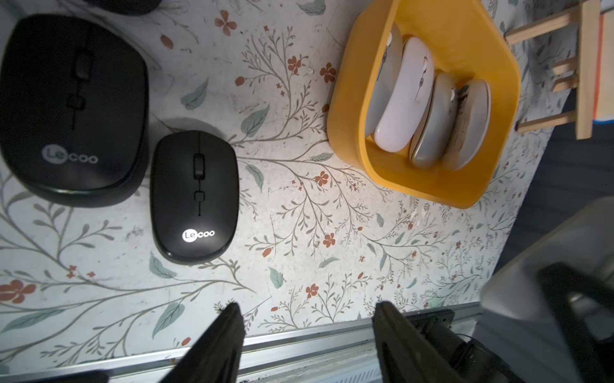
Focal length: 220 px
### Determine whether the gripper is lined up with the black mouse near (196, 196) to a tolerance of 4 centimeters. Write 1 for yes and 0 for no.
0

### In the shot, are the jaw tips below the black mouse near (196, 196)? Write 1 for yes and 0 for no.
1.

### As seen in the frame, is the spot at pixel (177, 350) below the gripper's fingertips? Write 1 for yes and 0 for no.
1.

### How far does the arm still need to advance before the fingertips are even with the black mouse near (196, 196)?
About 0.066 meters along the axis.

